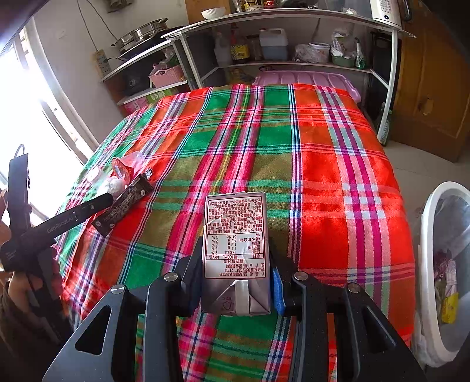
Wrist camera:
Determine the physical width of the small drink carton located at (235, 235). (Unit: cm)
3.8 centimeters.
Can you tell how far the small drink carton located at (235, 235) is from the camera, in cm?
10.2 centimeters.
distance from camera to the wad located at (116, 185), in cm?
20.2 centimeters.
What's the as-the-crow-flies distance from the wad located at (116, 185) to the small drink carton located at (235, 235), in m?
0.188 meters.
